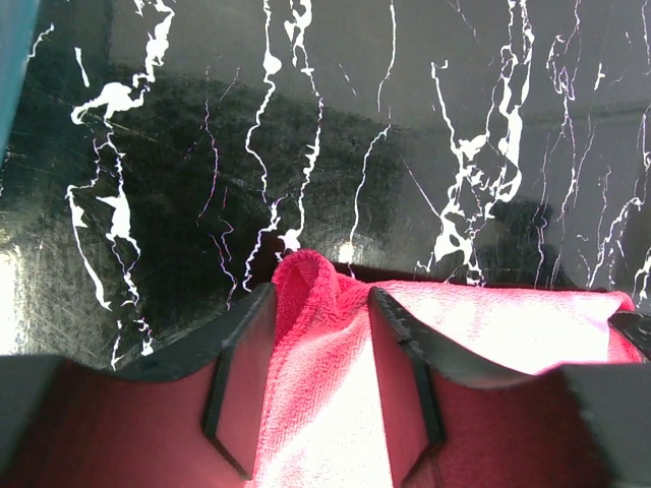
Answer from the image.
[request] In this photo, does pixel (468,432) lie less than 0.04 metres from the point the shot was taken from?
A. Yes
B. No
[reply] B
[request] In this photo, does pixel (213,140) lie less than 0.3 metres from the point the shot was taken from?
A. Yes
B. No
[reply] A
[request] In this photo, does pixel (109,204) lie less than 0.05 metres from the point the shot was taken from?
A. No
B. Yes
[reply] A
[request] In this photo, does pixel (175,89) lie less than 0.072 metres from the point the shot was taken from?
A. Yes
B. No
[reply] B
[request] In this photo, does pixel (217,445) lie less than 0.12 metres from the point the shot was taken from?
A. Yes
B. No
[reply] A
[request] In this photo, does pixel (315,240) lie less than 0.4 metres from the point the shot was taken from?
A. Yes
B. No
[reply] A
